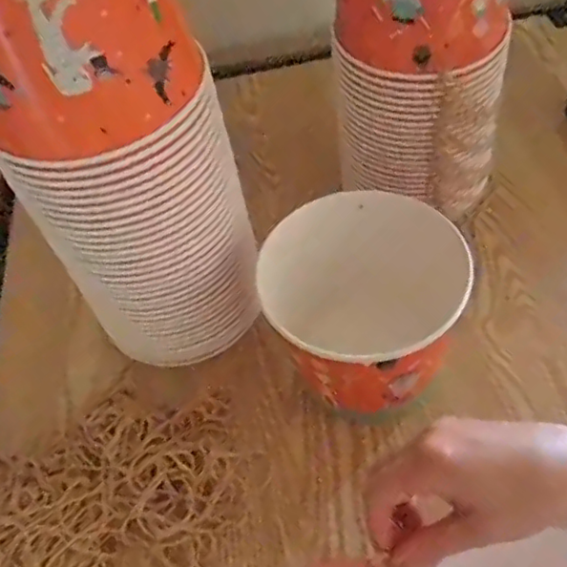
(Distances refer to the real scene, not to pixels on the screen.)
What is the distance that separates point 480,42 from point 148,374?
0.42m

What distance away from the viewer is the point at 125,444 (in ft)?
1.71

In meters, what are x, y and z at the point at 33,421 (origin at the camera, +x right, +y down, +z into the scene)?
(-0.225, 0.125, 0.574)

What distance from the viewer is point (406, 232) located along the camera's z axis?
53.1 cm

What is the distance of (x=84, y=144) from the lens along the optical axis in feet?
1.29

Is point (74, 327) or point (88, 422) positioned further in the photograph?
point (74, 327)

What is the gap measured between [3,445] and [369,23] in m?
0.49

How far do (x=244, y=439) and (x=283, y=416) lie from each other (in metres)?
0.04

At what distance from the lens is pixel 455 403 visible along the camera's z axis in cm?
52.5

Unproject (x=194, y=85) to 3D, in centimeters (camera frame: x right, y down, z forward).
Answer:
(-6.0, -13.6, 42.4)

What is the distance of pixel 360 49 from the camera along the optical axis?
54.2cm

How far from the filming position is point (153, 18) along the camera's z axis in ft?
1.23

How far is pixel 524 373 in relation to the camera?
21.39 inches

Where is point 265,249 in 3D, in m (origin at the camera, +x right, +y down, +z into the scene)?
(-0.015, -0.031, 0.558)

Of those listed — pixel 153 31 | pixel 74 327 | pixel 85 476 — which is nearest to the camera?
pixel 153 31

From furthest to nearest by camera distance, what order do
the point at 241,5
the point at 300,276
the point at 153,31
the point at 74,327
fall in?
the point at 241,5, the point at 74,327, the point at 300,276, the point at 153,31

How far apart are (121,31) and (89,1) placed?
25 millimetres

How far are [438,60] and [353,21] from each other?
0.09 metres

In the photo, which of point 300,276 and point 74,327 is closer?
point 300,276

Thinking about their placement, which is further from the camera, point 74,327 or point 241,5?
point 241,5

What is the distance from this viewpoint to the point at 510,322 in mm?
575

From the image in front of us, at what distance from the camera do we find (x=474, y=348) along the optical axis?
1.821 feet

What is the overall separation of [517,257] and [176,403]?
0.37 meters
